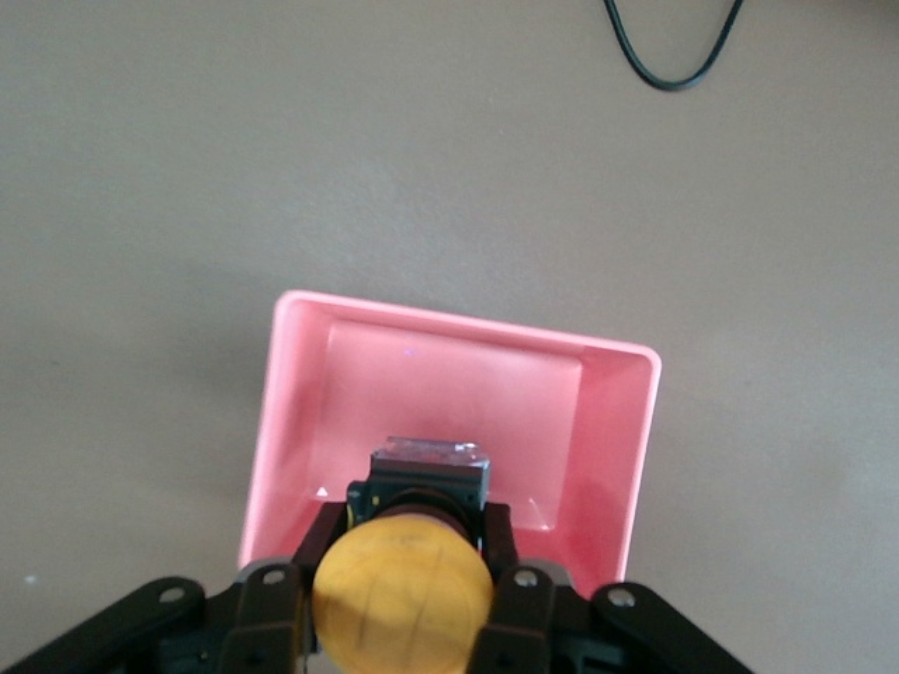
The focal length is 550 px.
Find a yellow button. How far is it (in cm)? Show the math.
Position in the image: (401, 589)
Opposite edges: (313, 593), (492, 593)
Size in the image = 492 - 313 = 179 px
Actual size: about 3.7 cm
Depth = focal length * actual size / size in the image = 550 * 3.7 / 179 = 11.4 cm
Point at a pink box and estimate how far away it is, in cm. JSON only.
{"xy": [554, 403], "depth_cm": 27.1}
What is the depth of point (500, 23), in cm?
26.6
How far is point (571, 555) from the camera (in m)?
0.247
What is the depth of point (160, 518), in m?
0.264
